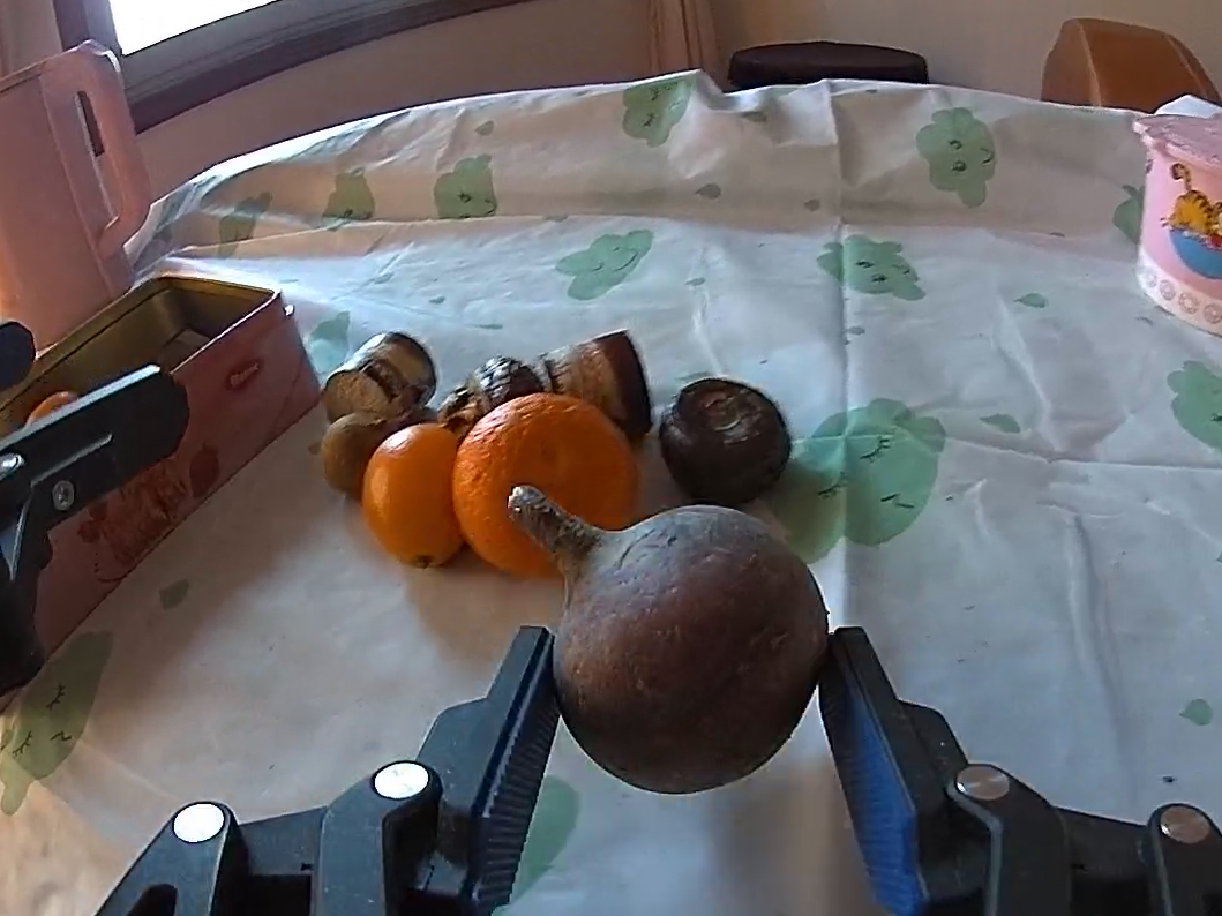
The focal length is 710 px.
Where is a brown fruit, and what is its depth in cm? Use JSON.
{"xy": [692, 621], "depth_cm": 9.6}
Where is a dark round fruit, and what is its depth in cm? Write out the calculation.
Pixel: (725, 438)
Edges: (677, 395), (769, 487)
Apparent size = √((769 - 677)² + (487 - 395)²) = 130 px
Actual size ≈ 3.6 cm
Depth = focal length × actual size / apparent size = 710 × 3.6 / 130 = 19.7 cm
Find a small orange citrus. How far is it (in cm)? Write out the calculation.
Pixel: (552, 443)
Edges: (464, 533), (617, 428)
Apparent size = √((617 - 464)² + (533 - 428)²) = 186 px
Actual size ≈ 4.6 cm
Depth = focal length × actual size / apparent size = 710 × 4.6 / 186 = 17.6 cm
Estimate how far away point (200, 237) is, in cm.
42.1
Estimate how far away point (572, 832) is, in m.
0.126
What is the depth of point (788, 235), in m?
0.334
